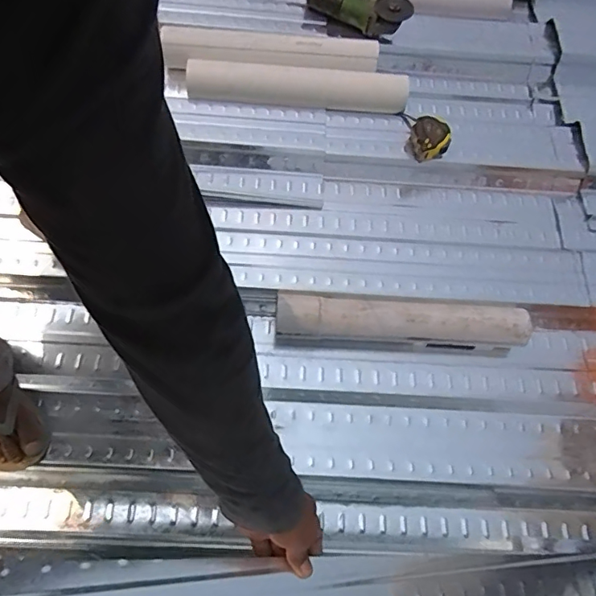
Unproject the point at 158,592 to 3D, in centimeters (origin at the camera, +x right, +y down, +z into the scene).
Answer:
(-13.7, 28.7, 47.5)

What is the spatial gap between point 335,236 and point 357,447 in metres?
0.426

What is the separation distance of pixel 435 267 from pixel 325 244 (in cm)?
22.7

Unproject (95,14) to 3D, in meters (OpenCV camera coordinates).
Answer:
(-0.082, -0.114, 0.188)

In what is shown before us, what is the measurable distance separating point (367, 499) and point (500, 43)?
116.3 cm

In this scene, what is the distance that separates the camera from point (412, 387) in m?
0.928

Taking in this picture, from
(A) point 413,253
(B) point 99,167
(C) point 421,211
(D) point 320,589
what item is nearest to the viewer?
(B) point 99,167

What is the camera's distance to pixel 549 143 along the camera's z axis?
117.3cm

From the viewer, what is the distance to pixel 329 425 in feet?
2.768

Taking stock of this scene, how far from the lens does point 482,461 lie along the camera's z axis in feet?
2.759

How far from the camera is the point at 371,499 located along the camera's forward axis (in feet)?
2.774

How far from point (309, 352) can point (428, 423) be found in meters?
0.251

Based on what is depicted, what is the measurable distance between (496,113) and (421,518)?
977 millimetres

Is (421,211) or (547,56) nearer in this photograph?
(421,211)

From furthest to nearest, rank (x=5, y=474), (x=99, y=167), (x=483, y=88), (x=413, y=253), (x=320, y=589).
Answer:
(x=483, y=88)
(x=413, y=253)
(x=5, y=474)
(x=320, y=589)
(x=99, y=167)

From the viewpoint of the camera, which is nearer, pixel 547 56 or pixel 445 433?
pixel 445 433

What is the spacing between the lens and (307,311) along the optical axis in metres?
0.892

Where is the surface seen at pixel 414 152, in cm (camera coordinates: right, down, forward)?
(26.1, -32.7, 108.9)

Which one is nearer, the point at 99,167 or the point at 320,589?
the point at 99,167

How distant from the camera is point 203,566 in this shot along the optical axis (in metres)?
0.517

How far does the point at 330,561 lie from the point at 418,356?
47.8 cm

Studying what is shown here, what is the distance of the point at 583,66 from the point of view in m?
1.261

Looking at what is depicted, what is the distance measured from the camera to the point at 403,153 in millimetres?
1107
